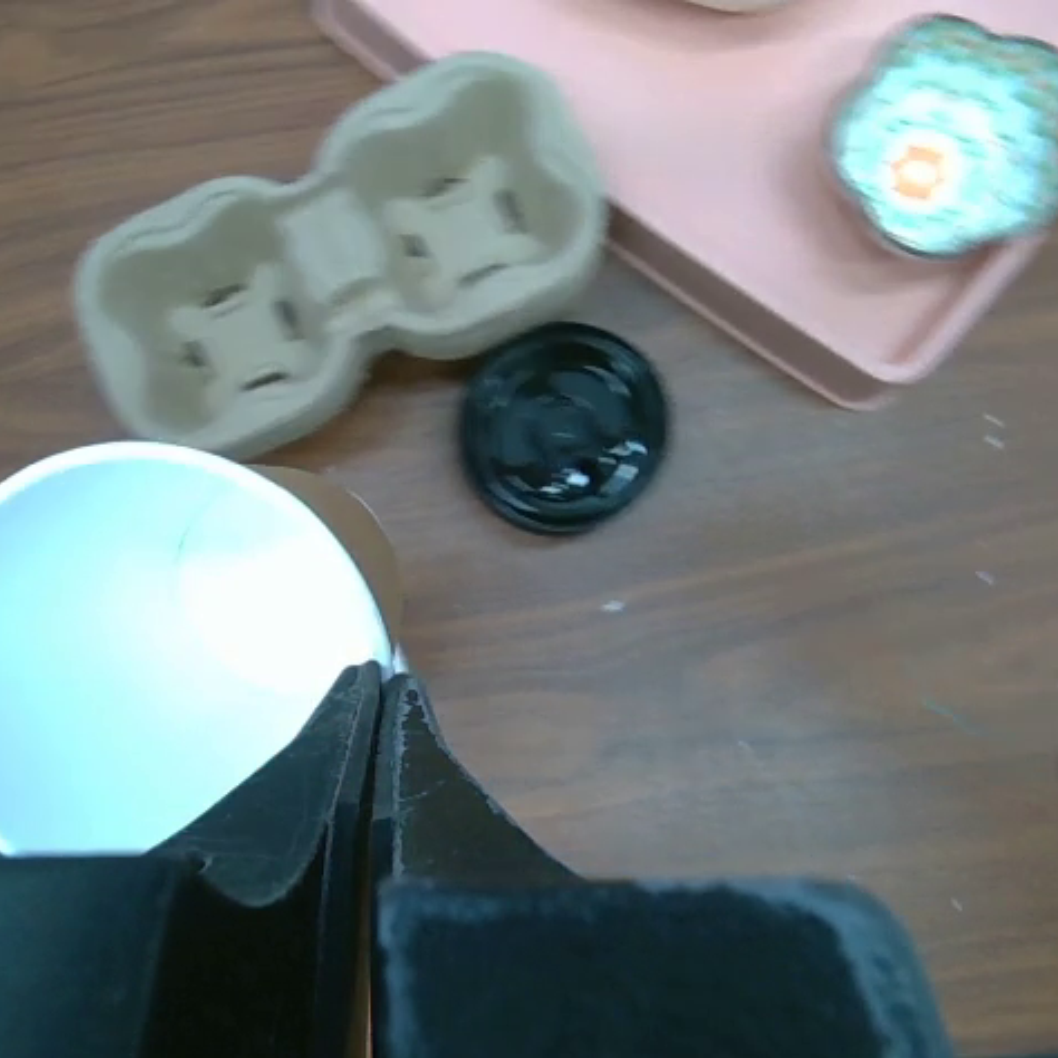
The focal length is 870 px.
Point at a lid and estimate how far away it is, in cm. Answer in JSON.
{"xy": [568, 427], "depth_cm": 38.7}
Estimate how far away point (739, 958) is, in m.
0.032
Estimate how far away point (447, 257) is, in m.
0.386
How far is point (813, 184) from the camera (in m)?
0.397
